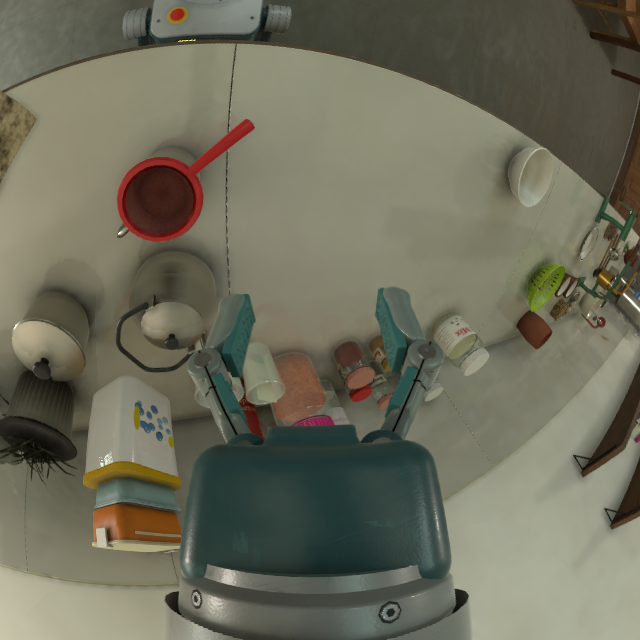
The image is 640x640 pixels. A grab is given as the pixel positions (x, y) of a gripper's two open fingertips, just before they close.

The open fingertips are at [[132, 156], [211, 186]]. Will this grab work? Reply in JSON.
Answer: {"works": true}

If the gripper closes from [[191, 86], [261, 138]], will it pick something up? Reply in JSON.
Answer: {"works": false, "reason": "off_balance"}

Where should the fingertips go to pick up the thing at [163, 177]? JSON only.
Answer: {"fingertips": [[140, 150], [210, 197]]}

